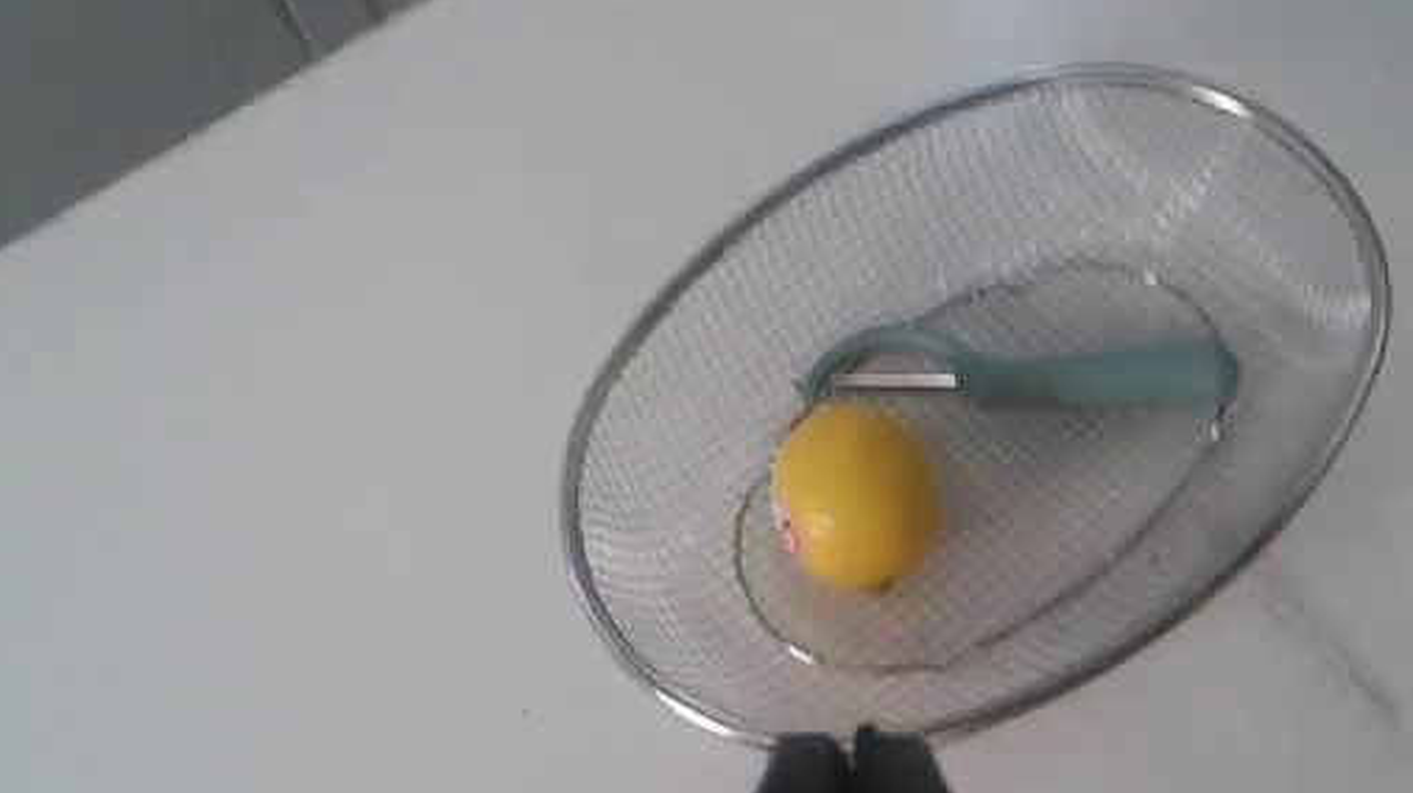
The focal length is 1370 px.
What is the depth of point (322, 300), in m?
0.60
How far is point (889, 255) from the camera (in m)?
0.54
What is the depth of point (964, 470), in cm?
51.5
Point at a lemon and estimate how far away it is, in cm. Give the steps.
Position in the image: (855, 509)
Opposite edges: (854, 406), (854, 590)
Span in the image = 590 - 406 = 184 px
True span ≈ 6.3 cm
Distance from the camera = focal length × true span / span in the image = 1370 × 6.3 / 184 = 46.9 cm
